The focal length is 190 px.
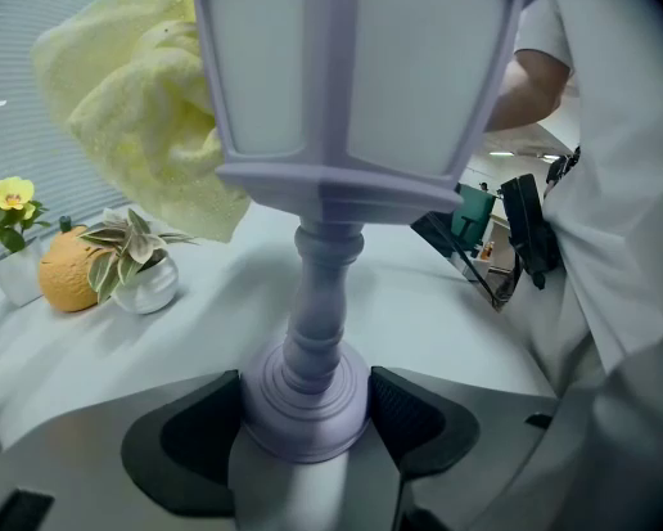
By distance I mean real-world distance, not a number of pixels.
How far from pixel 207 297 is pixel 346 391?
0.474 ft

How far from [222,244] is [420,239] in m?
0.395

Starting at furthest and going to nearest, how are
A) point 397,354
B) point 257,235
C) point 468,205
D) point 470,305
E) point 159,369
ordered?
point 468,205, point 257,235, point 470,305, point 397,354, point 159,369

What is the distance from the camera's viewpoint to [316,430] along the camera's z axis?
6.3 cm

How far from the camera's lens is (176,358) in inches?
3.79

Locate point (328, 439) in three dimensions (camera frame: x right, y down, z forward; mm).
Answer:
(1, 70, 62)

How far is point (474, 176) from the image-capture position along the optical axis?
2.527 m

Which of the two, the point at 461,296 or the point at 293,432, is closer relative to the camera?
the point at 293,432

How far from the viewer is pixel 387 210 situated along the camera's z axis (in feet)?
0.141

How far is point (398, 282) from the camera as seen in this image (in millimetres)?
234

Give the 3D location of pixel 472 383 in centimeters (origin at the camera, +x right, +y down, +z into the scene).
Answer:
(10.9, 8.7, 11.7)

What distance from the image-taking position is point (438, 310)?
0.194 meters

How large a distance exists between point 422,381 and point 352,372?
0.163ft

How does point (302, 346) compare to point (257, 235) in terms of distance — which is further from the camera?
point (257, 235)

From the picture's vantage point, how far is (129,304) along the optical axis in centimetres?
9.9

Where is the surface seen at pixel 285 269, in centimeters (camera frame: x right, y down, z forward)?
(-5.3, 0.4, 22.2)

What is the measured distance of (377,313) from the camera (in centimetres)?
17.6

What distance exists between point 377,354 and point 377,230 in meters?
0.329

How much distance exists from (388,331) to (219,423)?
0.138 meters

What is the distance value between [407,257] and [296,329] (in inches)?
10.89

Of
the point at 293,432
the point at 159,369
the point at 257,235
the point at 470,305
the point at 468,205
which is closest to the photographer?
the point at 293,432

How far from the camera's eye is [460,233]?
2.083m

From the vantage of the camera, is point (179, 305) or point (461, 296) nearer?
point (179, 305)
